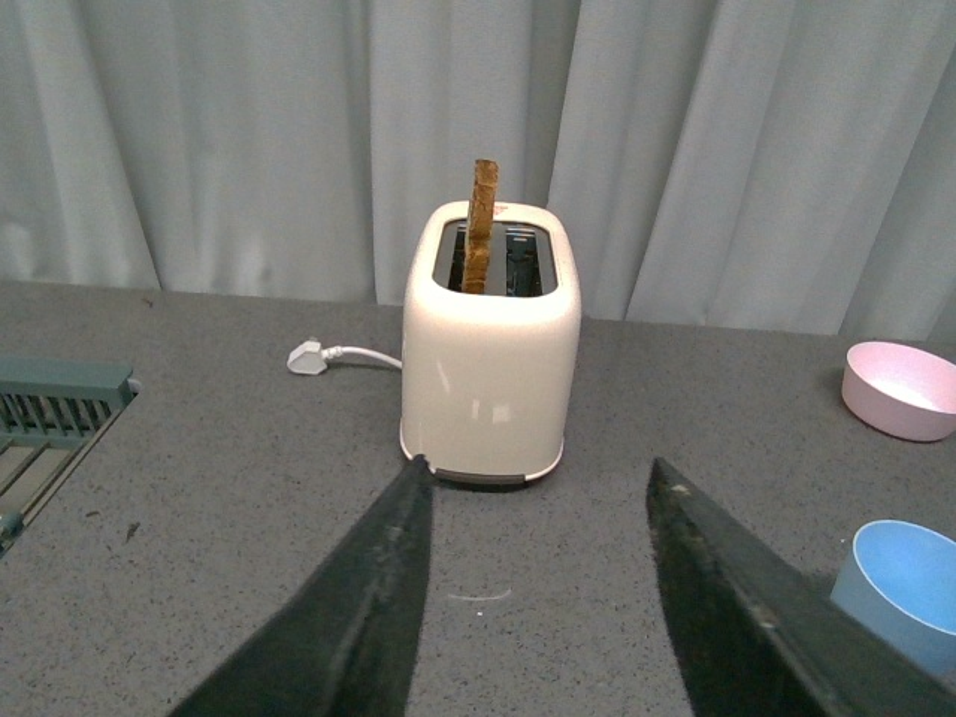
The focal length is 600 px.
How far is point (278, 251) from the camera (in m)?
0.708
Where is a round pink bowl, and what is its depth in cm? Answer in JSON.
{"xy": [920, 410], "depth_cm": 53.8}
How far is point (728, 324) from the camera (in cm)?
73.1
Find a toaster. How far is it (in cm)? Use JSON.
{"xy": [489, 357], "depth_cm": 40.6}
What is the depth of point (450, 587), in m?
0.402
